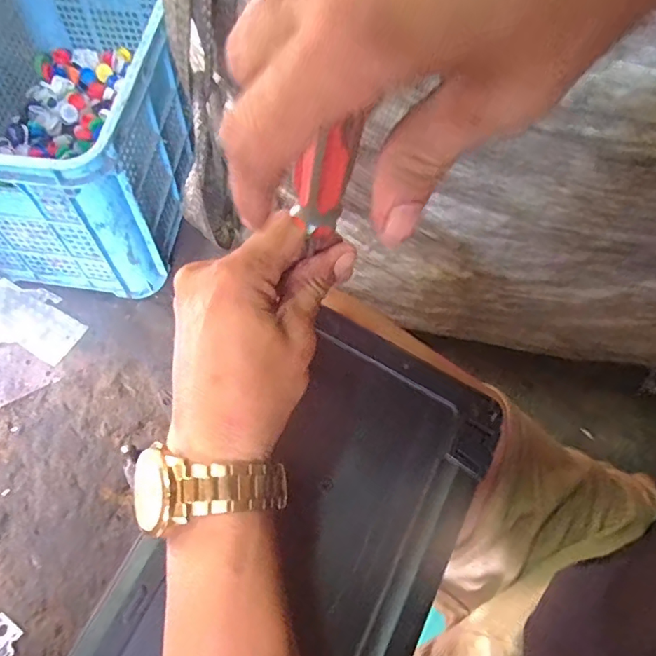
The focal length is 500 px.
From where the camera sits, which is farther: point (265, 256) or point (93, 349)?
point (93, 349)

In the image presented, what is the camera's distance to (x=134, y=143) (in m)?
0.748

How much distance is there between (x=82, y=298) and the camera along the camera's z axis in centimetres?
89.1

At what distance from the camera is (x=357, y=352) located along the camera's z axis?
13.15 inches

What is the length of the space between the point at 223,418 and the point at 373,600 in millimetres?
154

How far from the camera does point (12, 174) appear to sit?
65.6 centimetres

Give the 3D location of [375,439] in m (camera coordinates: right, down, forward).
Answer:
(0.030, 0.074, 0.318)

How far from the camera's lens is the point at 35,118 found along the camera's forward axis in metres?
0.942

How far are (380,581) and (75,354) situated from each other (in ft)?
2.418

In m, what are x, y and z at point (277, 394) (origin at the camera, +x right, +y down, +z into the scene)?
(-0.024, 0.032, 0.232)

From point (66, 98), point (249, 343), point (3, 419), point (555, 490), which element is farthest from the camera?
point (66, 98)

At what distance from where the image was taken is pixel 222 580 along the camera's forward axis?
197 millimetres

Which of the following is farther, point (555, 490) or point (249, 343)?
point (555, 490)

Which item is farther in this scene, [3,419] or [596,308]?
[3,419]

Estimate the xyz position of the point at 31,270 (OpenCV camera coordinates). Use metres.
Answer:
(-0.514, -0.094, 0.862)

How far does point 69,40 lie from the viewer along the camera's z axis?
998mm

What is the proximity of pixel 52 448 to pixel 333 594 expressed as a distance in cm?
65.7

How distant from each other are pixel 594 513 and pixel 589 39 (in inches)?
13.98

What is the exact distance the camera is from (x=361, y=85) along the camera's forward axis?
0.136 meters

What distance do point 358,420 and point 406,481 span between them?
49 mm

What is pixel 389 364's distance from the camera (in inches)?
13.23

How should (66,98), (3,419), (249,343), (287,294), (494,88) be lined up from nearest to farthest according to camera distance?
(494,88) < (249,343) < (287,294) < (3,419) < (66,98)

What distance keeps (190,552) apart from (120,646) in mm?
84
